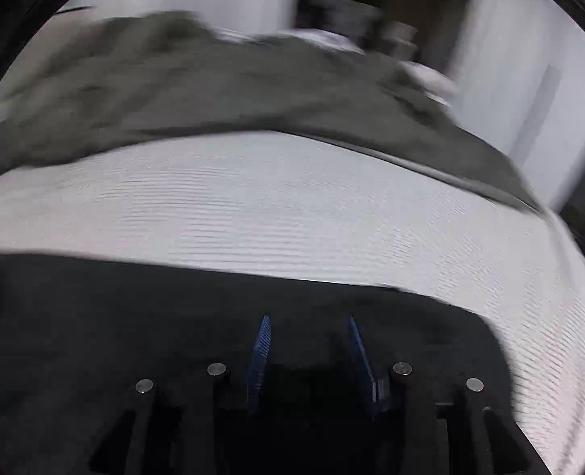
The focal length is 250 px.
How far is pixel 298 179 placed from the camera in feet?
1.101

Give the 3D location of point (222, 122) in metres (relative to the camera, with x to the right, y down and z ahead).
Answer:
(-0.141, -0.229, 0.442)

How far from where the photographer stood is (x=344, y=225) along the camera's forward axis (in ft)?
0.901

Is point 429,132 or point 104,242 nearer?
point 104,242

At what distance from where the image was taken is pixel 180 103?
447mm

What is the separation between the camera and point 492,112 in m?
1.365

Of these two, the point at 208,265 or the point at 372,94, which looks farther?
the point at 372,94

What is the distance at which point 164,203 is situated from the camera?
0.268 metres

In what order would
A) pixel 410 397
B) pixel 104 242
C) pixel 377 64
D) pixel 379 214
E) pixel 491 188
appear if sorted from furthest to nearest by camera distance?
pixel 377 64, pixel 491 188, pixel 379 214, pixel 104 242, pixel 410 397

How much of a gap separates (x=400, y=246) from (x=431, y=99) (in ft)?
1.955

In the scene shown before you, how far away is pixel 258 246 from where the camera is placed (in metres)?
0.234

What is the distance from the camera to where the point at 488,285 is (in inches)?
8.92

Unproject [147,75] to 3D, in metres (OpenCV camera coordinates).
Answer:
(-0.357, -0.406, 0.434)

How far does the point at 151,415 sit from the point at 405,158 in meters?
0.489

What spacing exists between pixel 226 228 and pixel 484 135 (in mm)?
2279

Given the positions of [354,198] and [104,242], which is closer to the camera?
[104,242]

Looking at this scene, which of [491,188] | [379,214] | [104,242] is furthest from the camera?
[491,188]

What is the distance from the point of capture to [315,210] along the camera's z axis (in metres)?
0.287

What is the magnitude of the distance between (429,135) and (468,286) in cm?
34.1

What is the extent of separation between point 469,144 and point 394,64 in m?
0.353

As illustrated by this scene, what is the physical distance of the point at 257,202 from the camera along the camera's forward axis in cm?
28.7

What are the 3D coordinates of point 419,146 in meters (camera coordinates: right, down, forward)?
(0.239, -0.181, 0.409)

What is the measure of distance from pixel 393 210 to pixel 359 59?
22.73 inches
